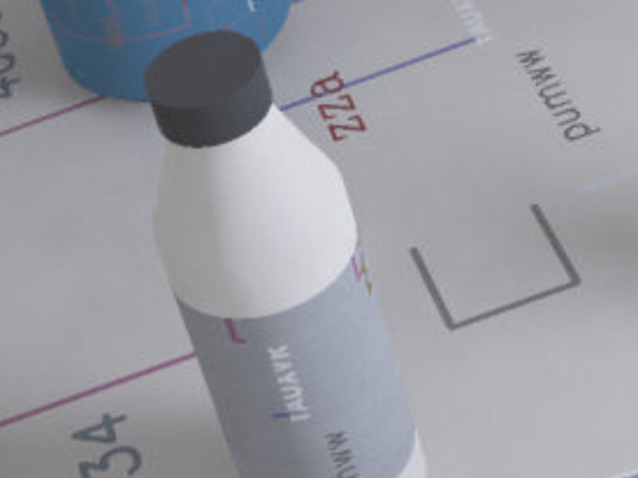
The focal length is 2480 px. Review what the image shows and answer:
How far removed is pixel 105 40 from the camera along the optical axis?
2.772ft

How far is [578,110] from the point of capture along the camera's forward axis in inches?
31.94

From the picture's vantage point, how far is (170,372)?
0.762 meters

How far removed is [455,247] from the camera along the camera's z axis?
0.776 meters

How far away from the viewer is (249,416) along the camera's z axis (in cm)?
66.3

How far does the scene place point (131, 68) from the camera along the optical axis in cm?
85.1

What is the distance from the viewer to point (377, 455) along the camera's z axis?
2.224ft
